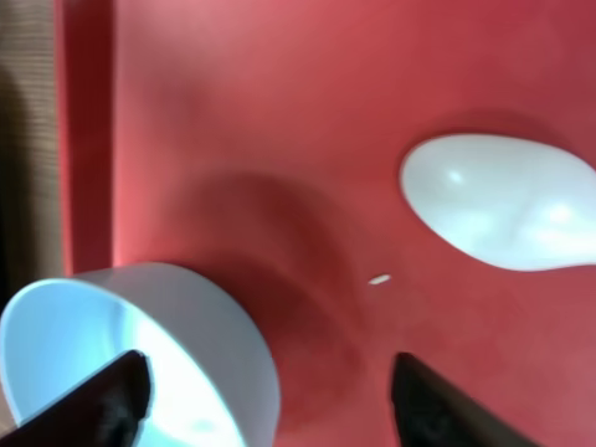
The surface at (x=453, y=207) — depth? Use inches. Tell me briefly. Approximately 4.6 inches.
which of the surface at (x=139, y=329) and the surface at (x=476, y=149) does the camera see from farther away
Answer in a sentence. The farther one is the surface at (x=139, y=329).
Please determine how far apart the surface at (x=365, y=234) and the surface at (x=453, y=207) are. Use inches. Answer in a sentence. I get 1.2 inches.
How far away from the viewer does the surface at (x=365, y=234) sit? Use inches. Answer in a sentence. It's roughly 5.3 inches from the lens.
The surface at (x=559, y=368) to the surface at (x=176, y=234), how far? Use inches. Tell me briefly. Just about 5.5 inches.
Of the surface at (x=176, y=234) and the surface at (x=559, y=368), which one is farther from the camera? Answer in a sentence. The farther one is the surface at (x=176, y=234).
What distance separates the surface at (x=431, y=143) from the camera? Use inches. Answer in a sentence. The surface at (x=431, y=143) sits about 4.6 inches away.
